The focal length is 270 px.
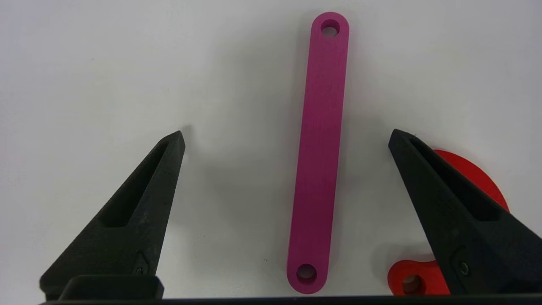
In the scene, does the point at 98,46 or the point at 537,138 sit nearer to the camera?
the point at 537,138

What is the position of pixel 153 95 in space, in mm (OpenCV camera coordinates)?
(-61, -29, 145)

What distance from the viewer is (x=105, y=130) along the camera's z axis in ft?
0.48

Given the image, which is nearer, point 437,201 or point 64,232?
point 437,201

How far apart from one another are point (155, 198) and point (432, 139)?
123 millimetres

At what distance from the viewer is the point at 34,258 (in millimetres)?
140

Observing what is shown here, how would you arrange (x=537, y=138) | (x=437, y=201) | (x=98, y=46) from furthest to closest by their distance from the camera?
1. (x=98, y=46)
2. (x=537, y=138)
3. (x=437, y=201)

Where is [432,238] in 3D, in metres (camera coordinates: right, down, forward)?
(0.055, 0.030, 0.092)

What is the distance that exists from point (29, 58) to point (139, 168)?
4.87 inches

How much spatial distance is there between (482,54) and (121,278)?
0.17m

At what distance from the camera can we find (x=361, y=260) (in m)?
0.12

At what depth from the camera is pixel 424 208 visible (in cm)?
9.6

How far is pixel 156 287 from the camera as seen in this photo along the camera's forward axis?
0.06m

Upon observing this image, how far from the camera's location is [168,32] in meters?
0.15

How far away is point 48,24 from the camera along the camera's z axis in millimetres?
157

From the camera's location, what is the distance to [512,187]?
4.84 inches

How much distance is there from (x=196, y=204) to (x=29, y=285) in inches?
3.77

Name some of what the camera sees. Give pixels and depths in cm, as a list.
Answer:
- pink strip (317, 156): 12.5 cm
